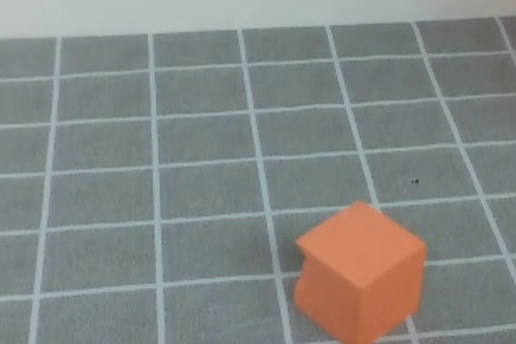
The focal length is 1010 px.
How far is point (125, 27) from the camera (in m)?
0.560
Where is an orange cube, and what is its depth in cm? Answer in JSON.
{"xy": [358, 272], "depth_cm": 36.9}
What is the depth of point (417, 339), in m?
0.394
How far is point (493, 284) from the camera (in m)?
0.418
